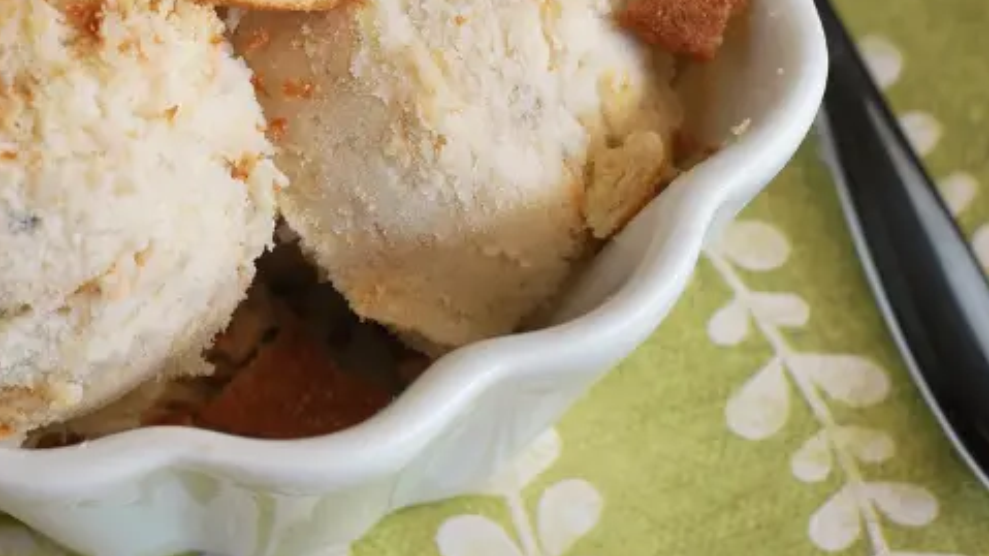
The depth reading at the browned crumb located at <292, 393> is 24.1cm.
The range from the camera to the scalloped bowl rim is 20.2cm.
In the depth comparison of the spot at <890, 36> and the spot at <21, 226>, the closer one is the spot at <21, 226>.
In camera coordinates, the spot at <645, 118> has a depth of 23.3cm.
